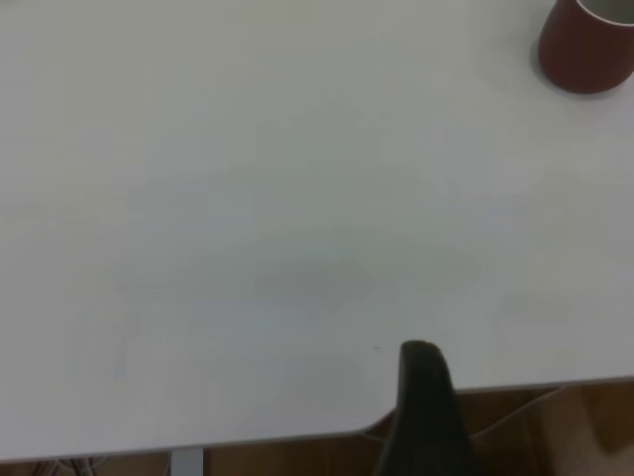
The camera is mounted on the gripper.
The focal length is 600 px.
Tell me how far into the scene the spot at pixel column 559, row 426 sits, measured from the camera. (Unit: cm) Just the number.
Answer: 120.9
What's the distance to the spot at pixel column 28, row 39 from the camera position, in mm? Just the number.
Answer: 586
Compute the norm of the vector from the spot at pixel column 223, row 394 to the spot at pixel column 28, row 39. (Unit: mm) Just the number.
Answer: 395
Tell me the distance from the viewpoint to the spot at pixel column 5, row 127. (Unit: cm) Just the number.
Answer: 54.7
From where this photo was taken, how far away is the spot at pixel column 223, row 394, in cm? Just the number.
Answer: 45.3
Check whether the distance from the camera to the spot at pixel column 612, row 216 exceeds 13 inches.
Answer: yes
